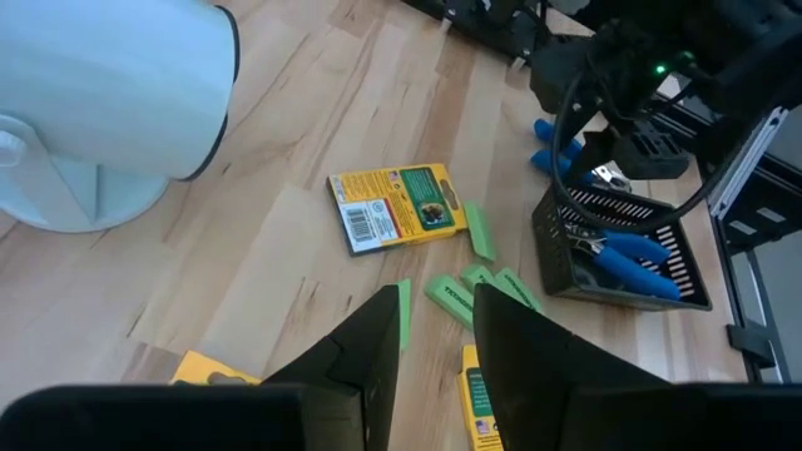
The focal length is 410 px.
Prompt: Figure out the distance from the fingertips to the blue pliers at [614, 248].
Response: 0.345 metres

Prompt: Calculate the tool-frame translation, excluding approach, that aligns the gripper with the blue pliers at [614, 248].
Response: Right 0.194 metres, down 0.096 metres

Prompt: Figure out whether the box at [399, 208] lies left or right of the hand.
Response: Left

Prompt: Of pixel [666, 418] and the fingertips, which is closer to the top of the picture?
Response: The fingertips

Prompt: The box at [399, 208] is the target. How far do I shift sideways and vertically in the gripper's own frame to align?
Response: Left 0.015 metres, down 0.046 metres

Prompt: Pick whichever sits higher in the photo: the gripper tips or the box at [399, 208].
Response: The box at [399, 208]

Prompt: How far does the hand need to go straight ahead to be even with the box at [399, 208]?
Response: 0.235 metres

